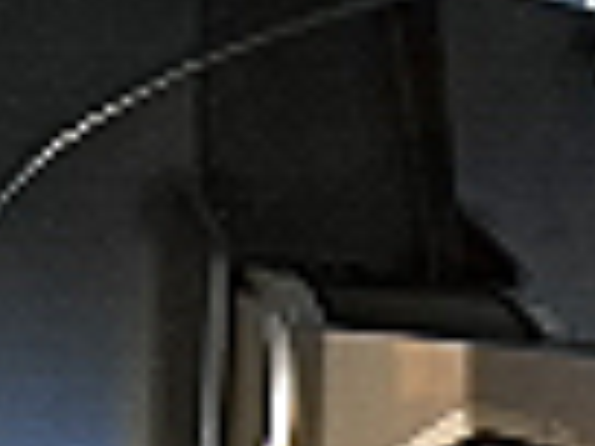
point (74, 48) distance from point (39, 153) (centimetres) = 6.7
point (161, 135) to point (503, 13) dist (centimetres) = 31.0
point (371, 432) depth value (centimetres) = 32.1
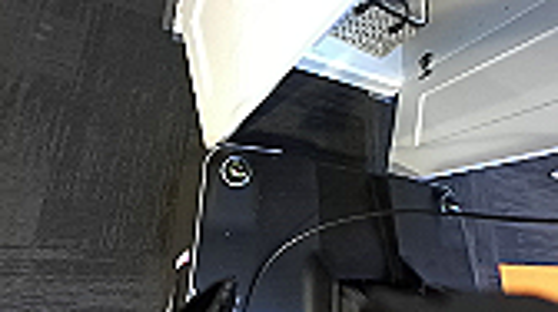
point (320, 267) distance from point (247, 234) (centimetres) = 14.2
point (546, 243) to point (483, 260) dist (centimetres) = 44.1
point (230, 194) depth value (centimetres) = 50.5
